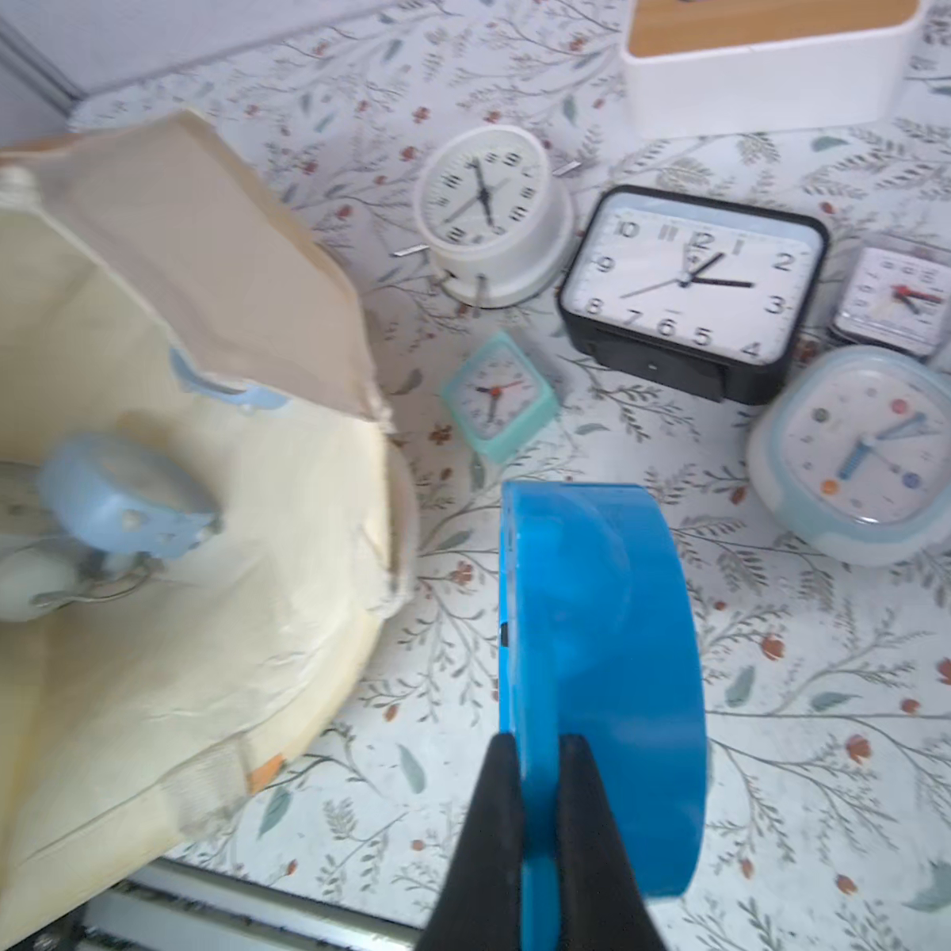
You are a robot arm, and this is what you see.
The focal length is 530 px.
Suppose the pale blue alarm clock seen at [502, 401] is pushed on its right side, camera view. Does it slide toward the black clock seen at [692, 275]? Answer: no
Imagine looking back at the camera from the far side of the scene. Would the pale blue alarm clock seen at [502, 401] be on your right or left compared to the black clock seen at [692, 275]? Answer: right
